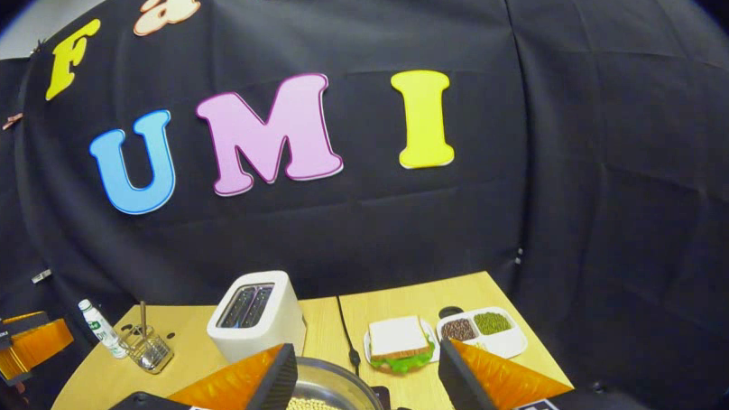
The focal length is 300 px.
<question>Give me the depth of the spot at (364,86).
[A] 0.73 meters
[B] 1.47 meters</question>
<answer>A</answer>
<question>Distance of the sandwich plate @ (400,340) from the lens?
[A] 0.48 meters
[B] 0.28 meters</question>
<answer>A</answer>
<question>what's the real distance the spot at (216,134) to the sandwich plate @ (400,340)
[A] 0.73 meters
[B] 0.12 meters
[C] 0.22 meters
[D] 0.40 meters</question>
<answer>A</answer>
